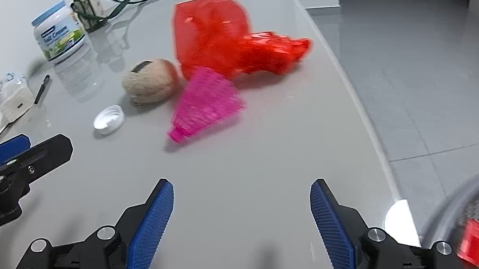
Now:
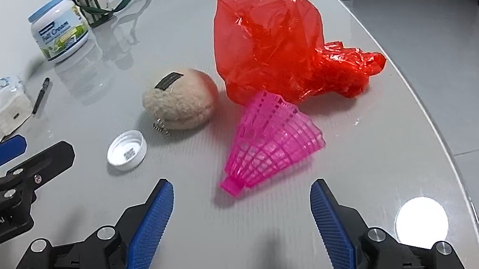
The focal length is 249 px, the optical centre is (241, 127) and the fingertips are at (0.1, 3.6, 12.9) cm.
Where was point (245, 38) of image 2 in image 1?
[193, 32]
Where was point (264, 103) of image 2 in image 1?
[204, 77]
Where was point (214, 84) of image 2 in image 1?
[175, 70]
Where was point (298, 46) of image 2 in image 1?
[228, 35]
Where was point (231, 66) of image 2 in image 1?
[184, 52]
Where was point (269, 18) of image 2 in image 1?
[206, 16]
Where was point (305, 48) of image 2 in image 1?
[231, 35]
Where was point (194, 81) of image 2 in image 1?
[159, 66]
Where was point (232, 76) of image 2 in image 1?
[184, 60]
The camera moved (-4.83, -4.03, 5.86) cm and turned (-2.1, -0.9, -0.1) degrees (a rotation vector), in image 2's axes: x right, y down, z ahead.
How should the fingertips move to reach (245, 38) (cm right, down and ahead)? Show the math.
Same point in image 1: (193, 32)
Lens distortion: too large to triangulate
Depth by eye ≈ 16.9 cm
Right of the camera ≈ 0.3 cm
Down from the camera ≈ -6.3 cm
From the fingertips = (right, down, depth) - fingertips = (0.3, -6.3, 16.9) - (0.1, 3.6, 12.9) = (0.2, -9.9, 4.0) cm
Between the fingers? no
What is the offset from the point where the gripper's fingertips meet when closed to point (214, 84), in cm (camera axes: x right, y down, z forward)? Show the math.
Same point in image 1: (175, 70)
Lens distortion: too large to triangulate
Depth by eye ≈ 21.9 cm
Right of the camera = (x - centre x) × depth / focal length = (214 - 241) × 21.9 / 249 = -2.4 cm
Down from the camera = (y - centre y) × depth / focal length = (84 - 127) × 21.9 / 249 = -3.8 cm
From the fingertips = (right, down, depth) - fingertips = (-2.4, -3.8, 21.9) - (0.1, 3.6, 12.9) = (-2.5, -7.4, 9.0) cm
Between the fingers? no
